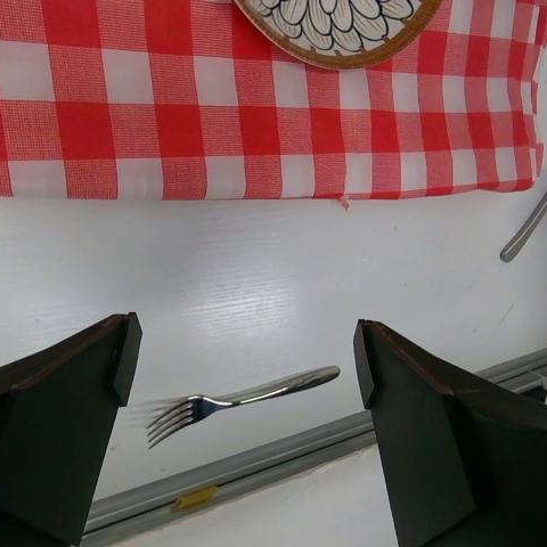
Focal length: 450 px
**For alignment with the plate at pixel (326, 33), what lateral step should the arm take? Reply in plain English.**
Laterally, the plate lies away from the gripper tips by 4.9 centimeters right.

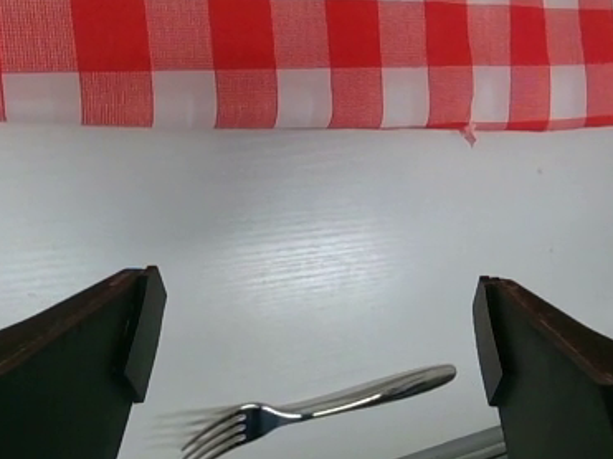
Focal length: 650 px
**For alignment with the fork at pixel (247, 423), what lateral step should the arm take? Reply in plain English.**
Laterally, the fork at pixel (247, 423) lies away from the gripper tips by 4.9 centimeters left.

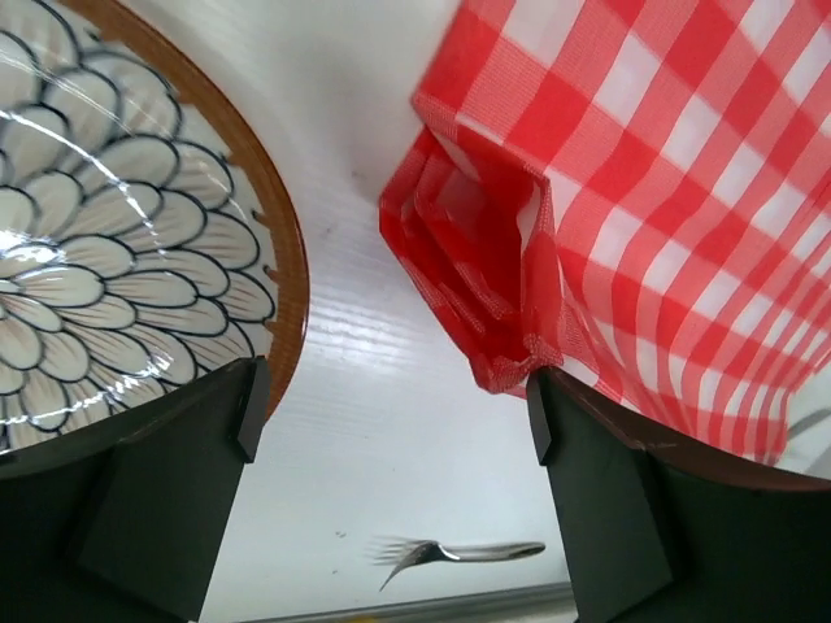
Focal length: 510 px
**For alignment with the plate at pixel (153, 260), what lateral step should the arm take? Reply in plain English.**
Laterally, the plate lies away from the gripper tips by 8.8 centimeters left.

